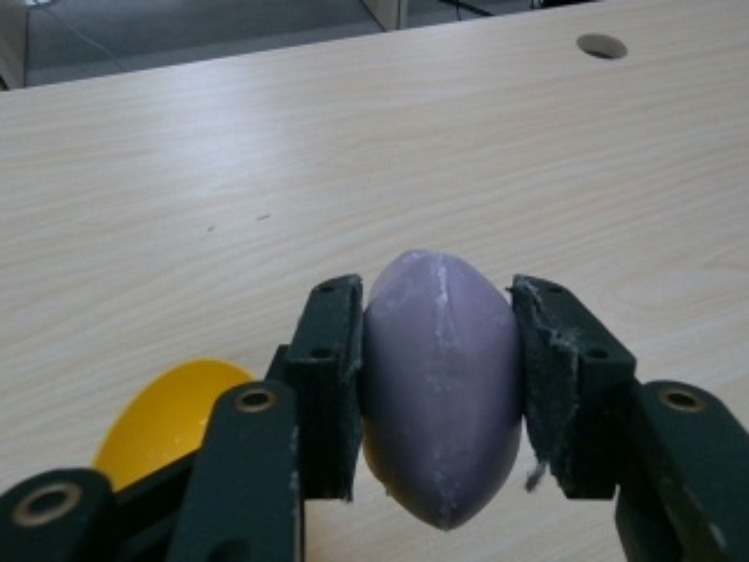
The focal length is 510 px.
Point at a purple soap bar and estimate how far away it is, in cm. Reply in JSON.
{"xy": [441, 382], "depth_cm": 8.2}
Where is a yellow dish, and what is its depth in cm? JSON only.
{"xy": [160, 427], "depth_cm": 19.4}
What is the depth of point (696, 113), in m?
0.439
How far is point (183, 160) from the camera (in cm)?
36.1
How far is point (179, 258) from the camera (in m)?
0.307
